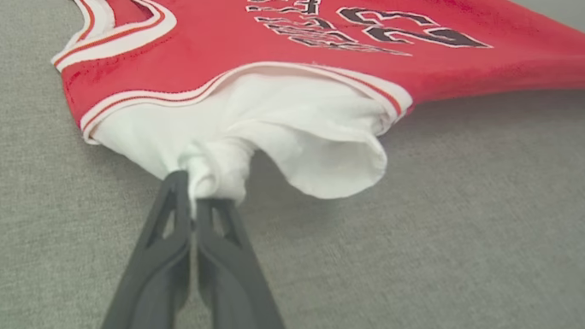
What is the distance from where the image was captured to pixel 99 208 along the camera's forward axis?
0.584ft

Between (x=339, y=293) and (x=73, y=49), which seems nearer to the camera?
(x=339, y=293)

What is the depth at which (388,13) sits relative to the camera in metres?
0.374

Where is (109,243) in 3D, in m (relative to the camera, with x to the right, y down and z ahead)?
(-0.077, 0.034, 0.168)

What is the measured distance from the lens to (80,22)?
0.948ft

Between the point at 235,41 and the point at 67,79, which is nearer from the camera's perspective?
the point at 67,79

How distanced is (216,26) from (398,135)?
14.8cm

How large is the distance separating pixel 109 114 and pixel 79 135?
36mm

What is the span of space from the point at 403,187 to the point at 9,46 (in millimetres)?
261

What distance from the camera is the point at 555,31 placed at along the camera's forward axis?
1.201 feet

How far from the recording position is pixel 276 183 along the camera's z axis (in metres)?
0.212

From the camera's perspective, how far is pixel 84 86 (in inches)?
8.67

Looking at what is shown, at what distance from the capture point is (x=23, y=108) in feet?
0.686

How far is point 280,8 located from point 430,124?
0.517ft

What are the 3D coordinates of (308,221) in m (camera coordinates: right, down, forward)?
(0.007, 0.026, 0.202)

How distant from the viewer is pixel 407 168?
0.793 feet

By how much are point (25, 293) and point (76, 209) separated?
4.2 centimetres

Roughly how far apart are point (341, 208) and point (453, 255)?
54mm

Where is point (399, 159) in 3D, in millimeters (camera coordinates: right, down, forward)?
(58, -3, 245)

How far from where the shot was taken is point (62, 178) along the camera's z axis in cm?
18.4

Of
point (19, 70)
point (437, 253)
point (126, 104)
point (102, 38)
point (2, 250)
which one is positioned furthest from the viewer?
point (102, 38)

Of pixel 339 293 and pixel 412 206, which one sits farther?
pixel 412 206

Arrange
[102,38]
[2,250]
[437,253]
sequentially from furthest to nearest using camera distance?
[102,38], [437,253], [2,250]
